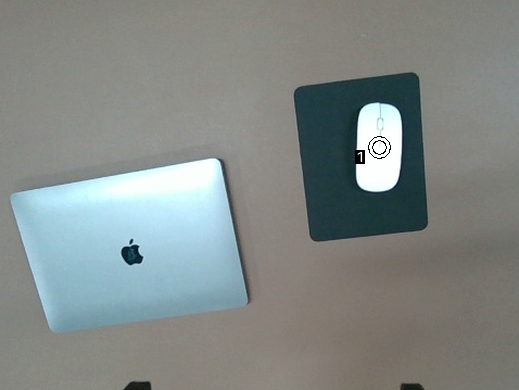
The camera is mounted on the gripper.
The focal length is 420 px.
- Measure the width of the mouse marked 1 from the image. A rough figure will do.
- Around 6 cm across.
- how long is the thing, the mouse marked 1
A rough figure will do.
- Somewhere around 11 cm.
